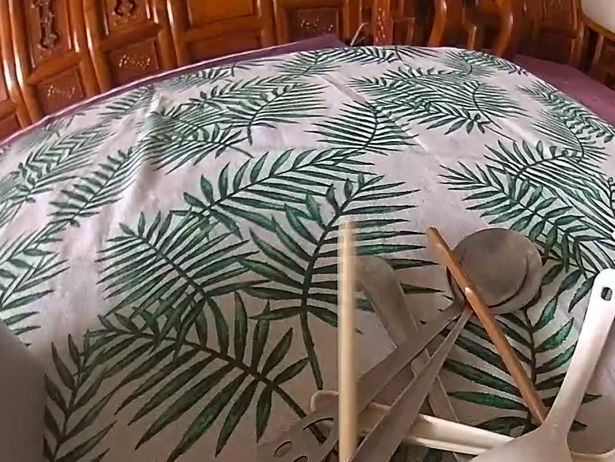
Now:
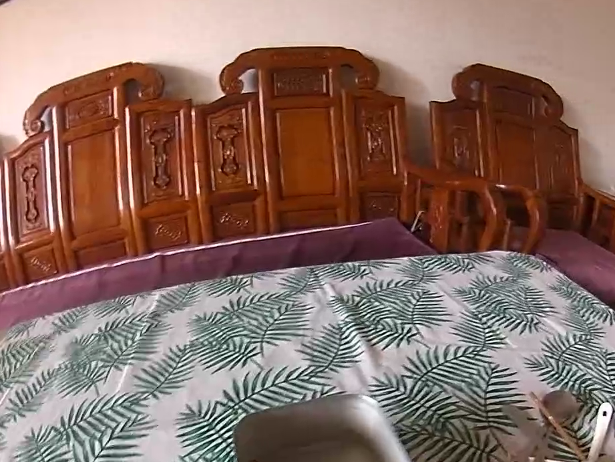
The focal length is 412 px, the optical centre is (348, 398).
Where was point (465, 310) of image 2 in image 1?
[355, 102]
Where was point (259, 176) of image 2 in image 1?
[160, 9]
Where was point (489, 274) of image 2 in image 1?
[422, 66]
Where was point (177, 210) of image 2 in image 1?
[68, 65]
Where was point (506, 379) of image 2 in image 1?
[387, 202]
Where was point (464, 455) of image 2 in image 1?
[210, 389]
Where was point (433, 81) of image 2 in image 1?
out of view
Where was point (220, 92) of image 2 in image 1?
out of view
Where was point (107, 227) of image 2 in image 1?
out of view
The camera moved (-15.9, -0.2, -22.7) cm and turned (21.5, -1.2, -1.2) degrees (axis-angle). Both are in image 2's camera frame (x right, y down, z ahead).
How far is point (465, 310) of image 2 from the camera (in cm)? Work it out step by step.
Match in image 1: (355, 102)
Lens distortion: too large to triangulate
Estimated depth ~ 59.2 cm
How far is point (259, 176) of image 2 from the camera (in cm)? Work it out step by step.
Match in image 1: (160, 9)
Lens distortion: too large to triangulate
Estimated depth ~ 114.7 cm
